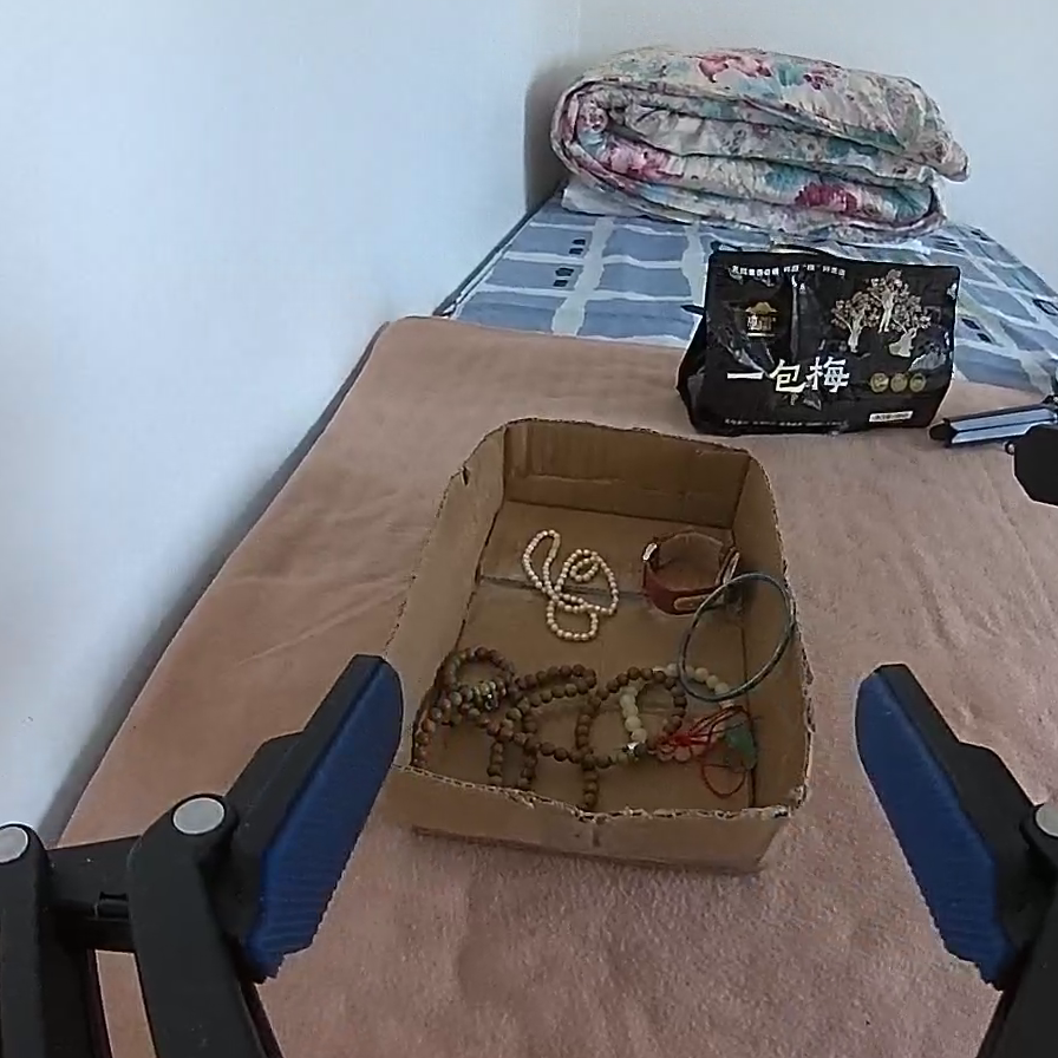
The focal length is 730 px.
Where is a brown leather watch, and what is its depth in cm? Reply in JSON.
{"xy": [687, 568], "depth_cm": 43.7}
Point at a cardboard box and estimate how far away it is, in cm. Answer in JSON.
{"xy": [608, 488], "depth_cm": 47.2}
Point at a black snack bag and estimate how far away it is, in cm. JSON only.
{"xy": [805, 339], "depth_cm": 56.8}
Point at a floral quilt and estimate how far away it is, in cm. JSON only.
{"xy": [792, 147], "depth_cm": 115.4}
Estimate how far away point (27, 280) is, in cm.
23.7
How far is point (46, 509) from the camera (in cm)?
26.9
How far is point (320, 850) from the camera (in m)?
0.080
